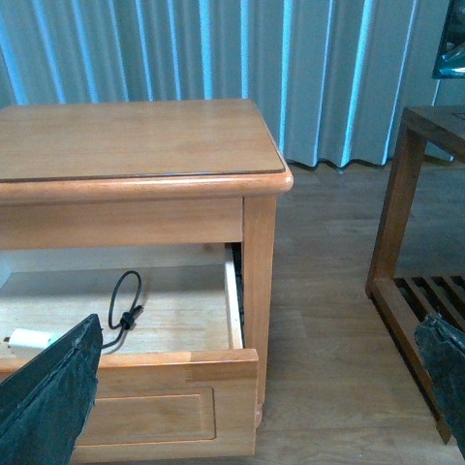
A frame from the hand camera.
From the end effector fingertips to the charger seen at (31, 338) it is 41.6 cm.
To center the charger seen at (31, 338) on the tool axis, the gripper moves 22.7 cm to the left and 25.0 cm down.
